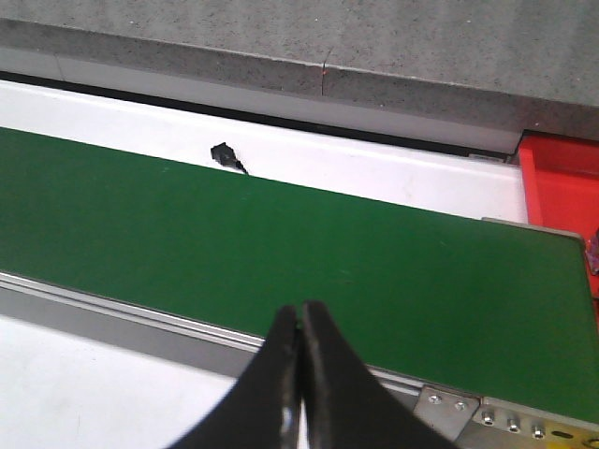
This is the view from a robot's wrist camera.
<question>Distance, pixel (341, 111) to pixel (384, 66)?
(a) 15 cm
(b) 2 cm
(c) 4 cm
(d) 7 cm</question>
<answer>(d)</answer>
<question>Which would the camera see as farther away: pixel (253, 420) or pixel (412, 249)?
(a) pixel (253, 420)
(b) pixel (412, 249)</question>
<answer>(b)</answer>
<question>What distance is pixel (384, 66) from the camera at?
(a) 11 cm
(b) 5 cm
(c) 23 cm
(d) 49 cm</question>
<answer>(d)</answer>
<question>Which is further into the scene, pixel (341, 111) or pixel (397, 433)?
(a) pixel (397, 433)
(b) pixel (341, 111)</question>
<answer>(b)</answer>
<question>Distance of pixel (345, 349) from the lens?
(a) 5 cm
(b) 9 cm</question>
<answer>(b)</answer>
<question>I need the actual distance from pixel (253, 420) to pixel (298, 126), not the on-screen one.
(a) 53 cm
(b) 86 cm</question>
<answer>(a)</answer>
